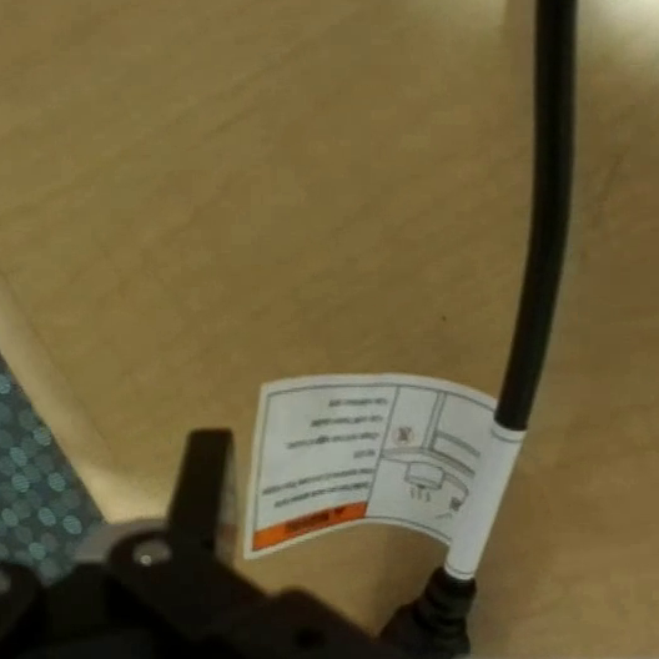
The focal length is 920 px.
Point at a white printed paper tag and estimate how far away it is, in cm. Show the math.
Pixel: (368, 438)
Endpoints: (253, 467), (479, 462)
Apparent size = √((479 - 253)² + (467 - 462)²) = 226 px
Physical size ≈ 6.1 cm
Distance from the camera = focal length · physical size / apparent size = 920 · 6.1 / 226 = 24.8 cm
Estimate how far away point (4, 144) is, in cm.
25.3
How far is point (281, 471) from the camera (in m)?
0.25
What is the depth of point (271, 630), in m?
0.09
